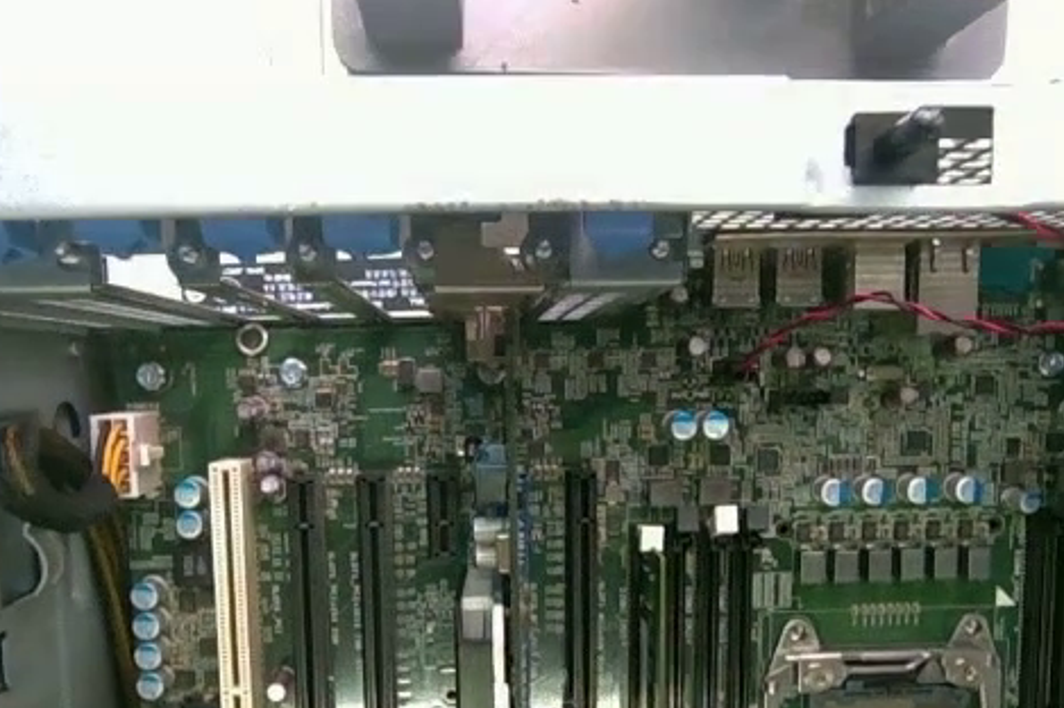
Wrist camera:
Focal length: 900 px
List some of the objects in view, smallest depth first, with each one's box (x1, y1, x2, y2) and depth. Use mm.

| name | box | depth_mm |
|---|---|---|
| blue capacitor | [172, 477, 209, 511] | 258 |
| blue capacitor | [175, 511, 206, 540] | 259 |
| blue capacitor | [667, 408, 699, 442] | 260 |
| blue capacitor | [129, 574, 168, 613] | 260 |
| blue capacitor | [132, 610, 166, 640] | 261 |
| blue capacitor | [134, 640, 163, 672] | 262 |
| blue capacitor | [136, 667, 172, 703] | 262 |
| blue capacitor | [814, 477, 848, 508] | 264 |
| blue capacitor | [855, 474, 889, 506] | 265 |
| blue capacitor | [941, 472, 985, 506] | 265 |
| blue capacitor | [896, 474, 935, 506] | 266 |

